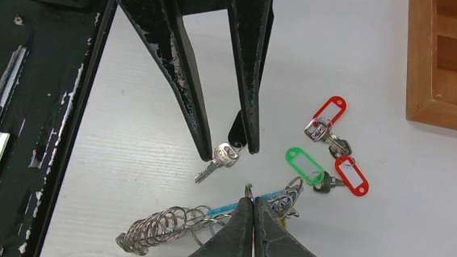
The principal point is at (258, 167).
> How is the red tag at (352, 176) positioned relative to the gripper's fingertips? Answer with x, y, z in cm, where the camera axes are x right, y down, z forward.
10.3, -0.7, 19.0
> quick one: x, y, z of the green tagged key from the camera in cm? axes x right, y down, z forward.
5.3, 0.1, 33.7
